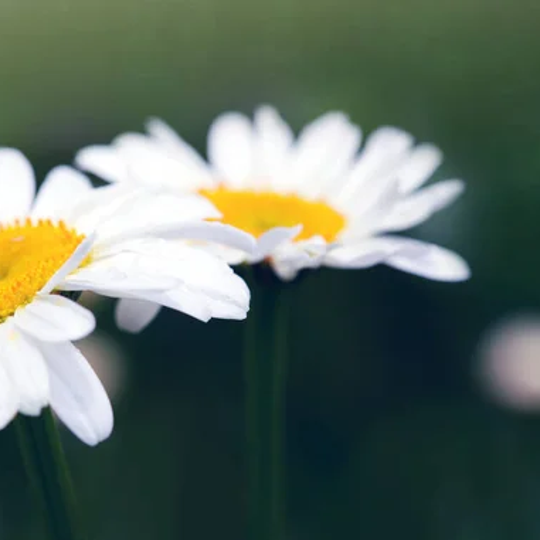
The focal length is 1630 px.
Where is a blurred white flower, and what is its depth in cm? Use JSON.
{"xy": [299, 189], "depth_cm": 20.0}
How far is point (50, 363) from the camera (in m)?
0.149
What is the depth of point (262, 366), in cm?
17.6
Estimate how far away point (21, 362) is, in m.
0.147
